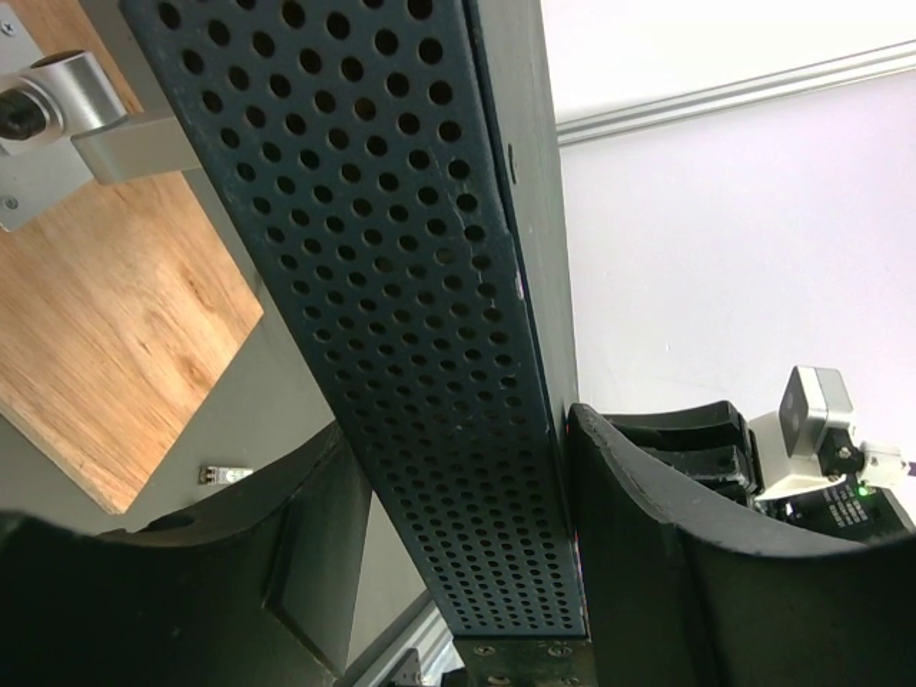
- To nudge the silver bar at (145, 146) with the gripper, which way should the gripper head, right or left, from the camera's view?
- left
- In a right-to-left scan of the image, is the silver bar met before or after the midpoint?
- after
